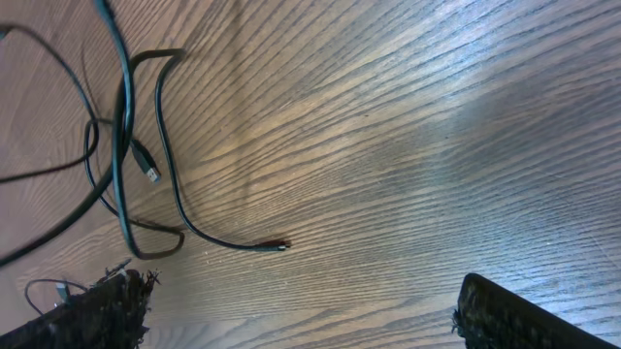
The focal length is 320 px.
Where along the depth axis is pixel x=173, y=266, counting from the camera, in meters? 0.365m or so.
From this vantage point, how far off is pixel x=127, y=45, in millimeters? 298mm.
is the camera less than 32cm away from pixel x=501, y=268 Yes
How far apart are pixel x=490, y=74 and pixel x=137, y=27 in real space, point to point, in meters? ~0.290m
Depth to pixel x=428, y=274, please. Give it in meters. Looks like 0.212m.
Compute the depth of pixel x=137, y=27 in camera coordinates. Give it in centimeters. 28.4cm, roughly.
